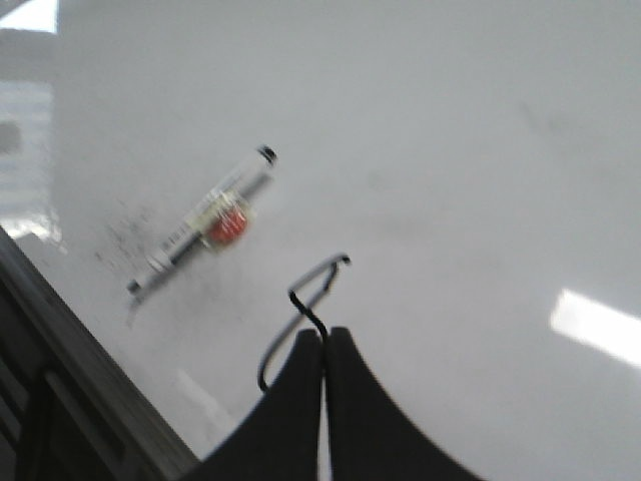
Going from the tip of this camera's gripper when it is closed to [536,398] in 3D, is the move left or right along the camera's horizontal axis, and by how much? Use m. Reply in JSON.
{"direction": "right", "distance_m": 0.099}

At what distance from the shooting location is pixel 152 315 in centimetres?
33.1

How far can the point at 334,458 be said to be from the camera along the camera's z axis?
6.6 centimetres

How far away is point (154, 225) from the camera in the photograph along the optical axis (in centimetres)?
38.2

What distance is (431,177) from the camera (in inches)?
12.95

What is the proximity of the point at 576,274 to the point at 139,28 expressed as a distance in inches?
21.67

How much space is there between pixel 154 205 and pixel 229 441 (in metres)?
0.352

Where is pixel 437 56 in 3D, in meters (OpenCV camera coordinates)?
(0.091, -0.140, 0.397)

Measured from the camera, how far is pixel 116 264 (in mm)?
369

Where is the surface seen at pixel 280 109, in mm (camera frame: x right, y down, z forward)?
(-37, -103, 419)

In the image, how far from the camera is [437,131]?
0.351m

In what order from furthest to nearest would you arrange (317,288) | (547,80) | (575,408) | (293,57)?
(293,57)
(547,80)
(317,288)
(575,408)

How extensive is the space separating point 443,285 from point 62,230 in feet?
1.035

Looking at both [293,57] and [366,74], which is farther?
[293,57]

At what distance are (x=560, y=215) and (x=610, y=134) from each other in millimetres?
69

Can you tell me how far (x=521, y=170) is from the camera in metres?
0.311

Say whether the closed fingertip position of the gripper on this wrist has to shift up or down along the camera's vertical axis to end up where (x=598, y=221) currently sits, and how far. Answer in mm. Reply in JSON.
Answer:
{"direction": "up", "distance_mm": 36}

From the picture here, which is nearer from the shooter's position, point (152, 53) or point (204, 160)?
point (204, 160)

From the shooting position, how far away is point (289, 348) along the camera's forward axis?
0.943 ft

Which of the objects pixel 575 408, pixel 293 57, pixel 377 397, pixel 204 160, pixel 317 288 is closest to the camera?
pixel 377 397

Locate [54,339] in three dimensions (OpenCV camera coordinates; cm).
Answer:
(-18.3, 7.4, 33.6)

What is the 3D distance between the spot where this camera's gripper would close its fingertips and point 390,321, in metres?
0.166

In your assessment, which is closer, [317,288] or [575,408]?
[575,408]

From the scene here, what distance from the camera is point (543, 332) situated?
0.250m

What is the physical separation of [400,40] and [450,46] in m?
0.046

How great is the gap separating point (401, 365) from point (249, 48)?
0.358 m

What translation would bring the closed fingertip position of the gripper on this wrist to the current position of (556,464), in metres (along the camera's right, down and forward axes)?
(0.101, 0.070, 0.099)
